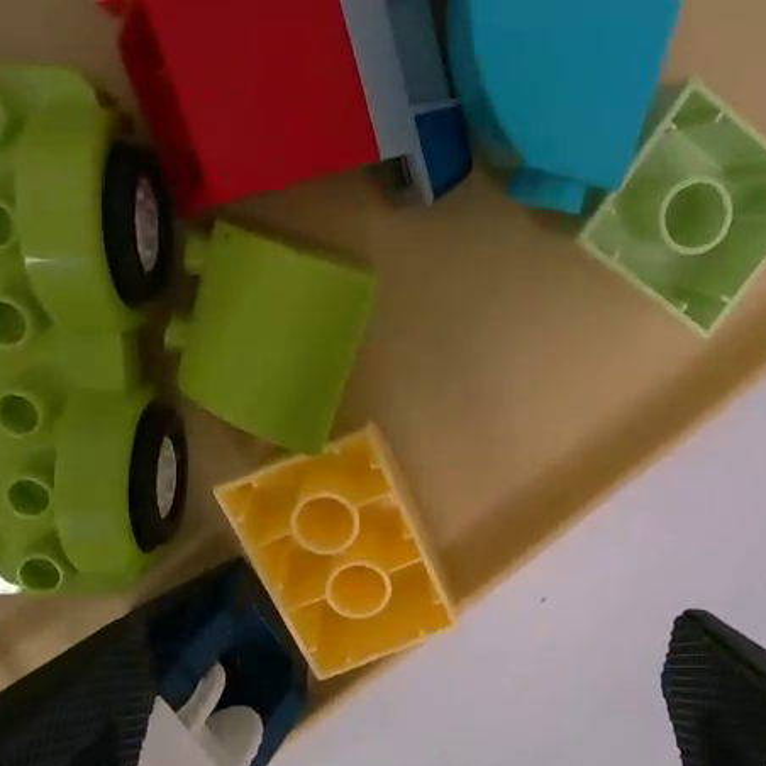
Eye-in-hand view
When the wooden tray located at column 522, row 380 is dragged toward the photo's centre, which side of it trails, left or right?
Right
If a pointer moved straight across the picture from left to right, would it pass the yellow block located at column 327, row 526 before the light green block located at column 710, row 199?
Yes
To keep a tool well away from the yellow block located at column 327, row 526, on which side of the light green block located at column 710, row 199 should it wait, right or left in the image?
Right
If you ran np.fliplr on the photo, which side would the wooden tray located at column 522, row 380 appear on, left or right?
Left
